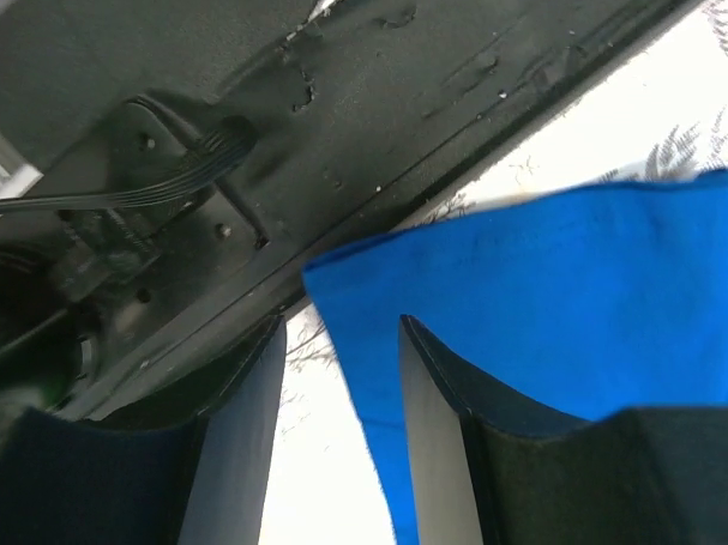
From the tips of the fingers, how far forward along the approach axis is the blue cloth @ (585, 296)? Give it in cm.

2.3 cm

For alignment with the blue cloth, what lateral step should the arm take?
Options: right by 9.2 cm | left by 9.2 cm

right by 9.2 cm

